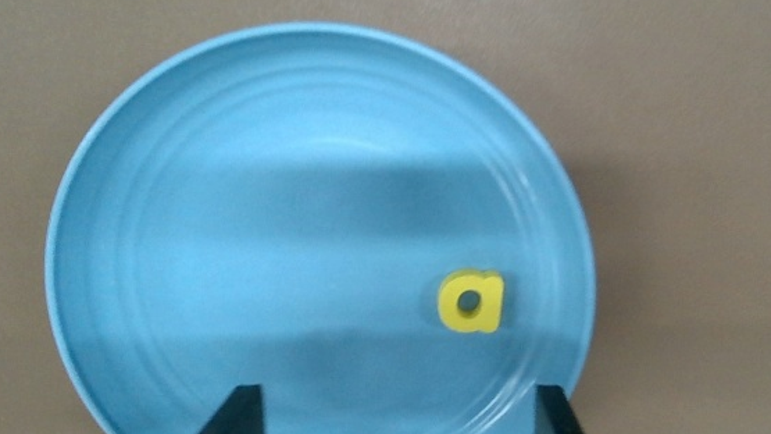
**Question:** Which way does the yellow letter have to go in the picture to reach the blue plate seen at (267, 213)? Up or down? Answer in JSON.
**Answer:** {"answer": "up"}

**Question:** Relative to the yellow letter, is the blue plate seen at (267, 213) on the left or the right in the image? Answer in JSON.
**Answer:** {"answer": "left"}

